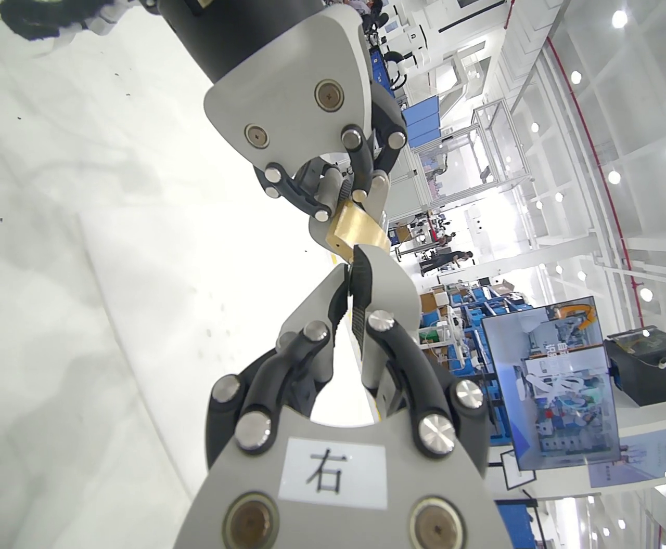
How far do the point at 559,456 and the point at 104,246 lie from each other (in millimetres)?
3061

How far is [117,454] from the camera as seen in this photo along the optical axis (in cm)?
16.5

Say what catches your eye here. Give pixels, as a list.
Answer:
- padlock (356, 235)

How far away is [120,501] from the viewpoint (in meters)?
0.16

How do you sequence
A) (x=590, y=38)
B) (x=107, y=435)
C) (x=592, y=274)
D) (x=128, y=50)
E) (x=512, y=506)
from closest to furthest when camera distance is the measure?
(x=107, y=435)
(x=128, y=50)
(x=512, y=506)
(x=590, y=38)
(x=592, y=274)

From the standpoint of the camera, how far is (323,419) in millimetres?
384

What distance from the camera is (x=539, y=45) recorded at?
4488mm

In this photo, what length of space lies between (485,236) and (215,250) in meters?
7.03

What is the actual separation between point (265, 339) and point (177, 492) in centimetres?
17.2

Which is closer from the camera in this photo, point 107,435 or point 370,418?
point 107,435

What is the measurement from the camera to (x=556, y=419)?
1.84 metres

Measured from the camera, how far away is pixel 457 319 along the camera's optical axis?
293.7cm

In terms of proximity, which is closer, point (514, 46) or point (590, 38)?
point (590, 38)

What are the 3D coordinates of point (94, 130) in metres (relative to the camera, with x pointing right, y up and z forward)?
(-0.228, 0.123, 0.206)

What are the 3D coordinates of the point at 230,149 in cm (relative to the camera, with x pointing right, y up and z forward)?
(-16.2, 17.0, 36.4)

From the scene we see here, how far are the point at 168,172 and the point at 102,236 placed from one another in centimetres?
10.6

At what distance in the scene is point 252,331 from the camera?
1.021 ft

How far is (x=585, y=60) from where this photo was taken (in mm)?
3920
